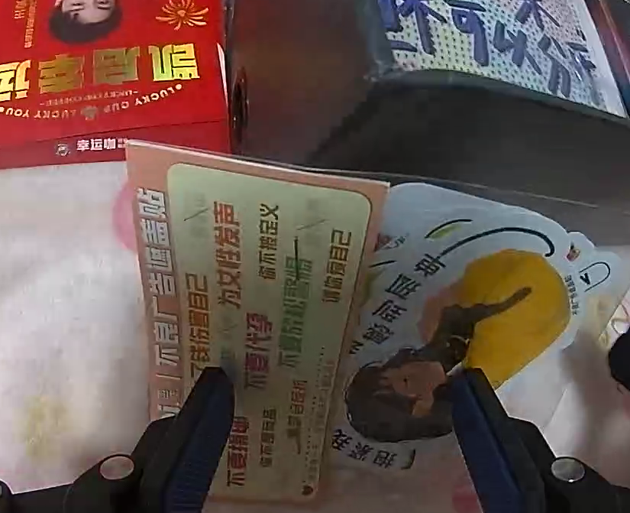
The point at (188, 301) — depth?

10 cm

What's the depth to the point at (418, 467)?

14 cm

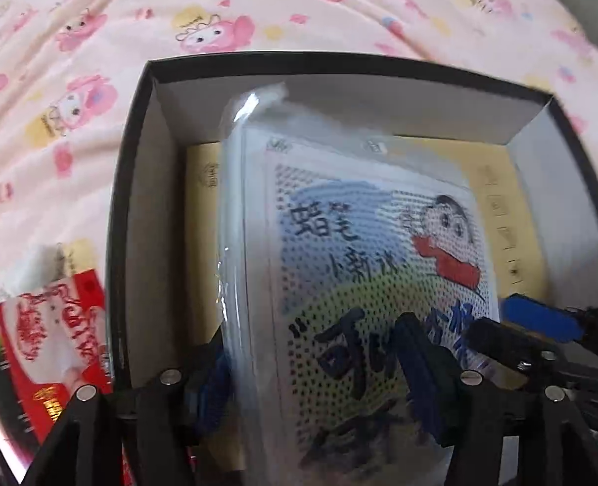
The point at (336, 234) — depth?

12 cm

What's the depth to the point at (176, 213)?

18 cm

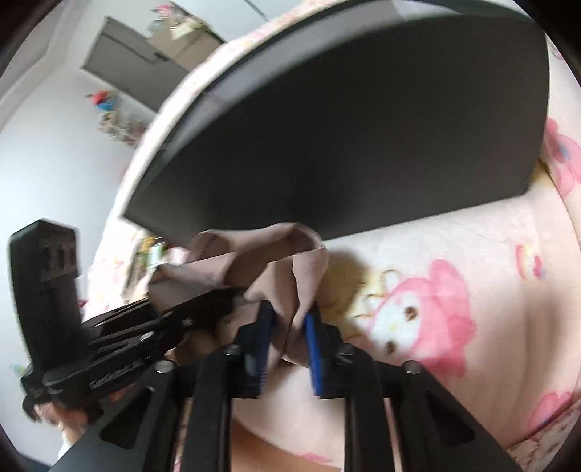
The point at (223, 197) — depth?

10 cm

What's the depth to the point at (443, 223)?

9 cm

